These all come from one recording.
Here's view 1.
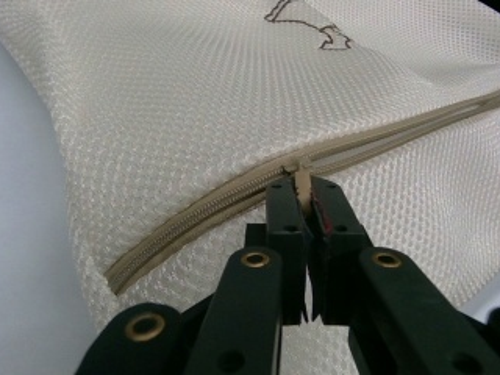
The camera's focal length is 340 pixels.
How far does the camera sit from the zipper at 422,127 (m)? 0.195 meters
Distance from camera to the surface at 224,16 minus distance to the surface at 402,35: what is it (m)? -0.053 meters
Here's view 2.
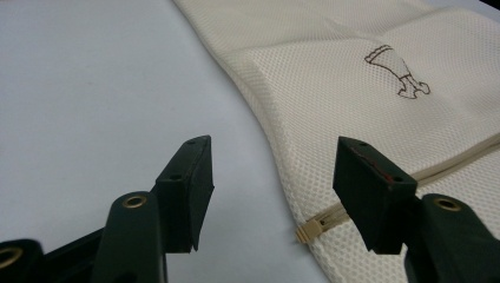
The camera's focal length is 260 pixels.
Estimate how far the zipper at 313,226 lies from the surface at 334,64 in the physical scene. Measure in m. 0.182 meters
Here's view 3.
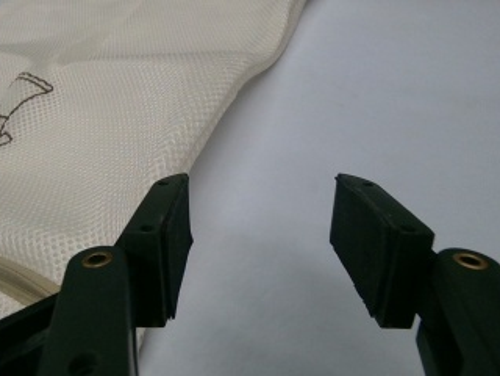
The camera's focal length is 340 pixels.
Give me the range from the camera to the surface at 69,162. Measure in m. 0.237 meters
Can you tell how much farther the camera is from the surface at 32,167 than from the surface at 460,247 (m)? 0.054 meters
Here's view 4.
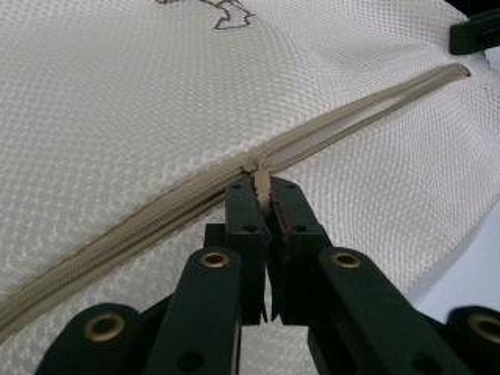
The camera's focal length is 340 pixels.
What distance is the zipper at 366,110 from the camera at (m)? 0.182 meters
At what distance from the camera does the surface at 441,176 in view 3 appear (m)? 0.214 meters
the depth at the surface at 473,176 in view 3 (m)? 0.212 meters
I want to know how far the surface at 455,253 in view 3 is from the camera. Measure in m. 0.076 meters
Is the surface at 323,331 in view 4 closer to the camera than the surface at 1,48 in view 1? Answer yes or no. Yes
